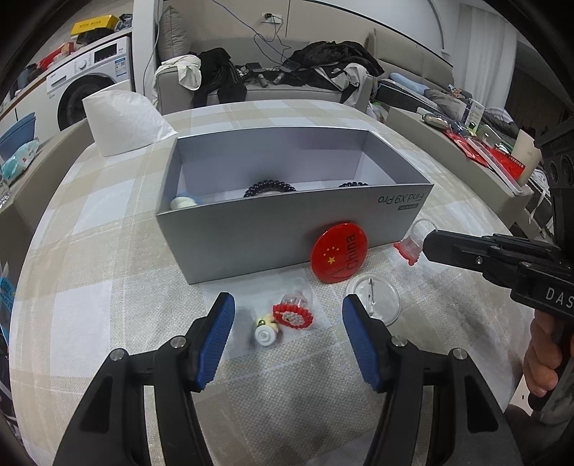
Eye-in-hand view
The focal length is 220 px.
Which would take fewer copies to span the length of a table: the red round badge at pixel column 337, row 254 or the grey box at pixel column 232, row 235? the grey box
To photograph it on a seamless paper sweep, which of the grey box at pixel column 232, row 235 or the red round badge at pixel column 337, row 254 would need the shorter sheet? the red round badge
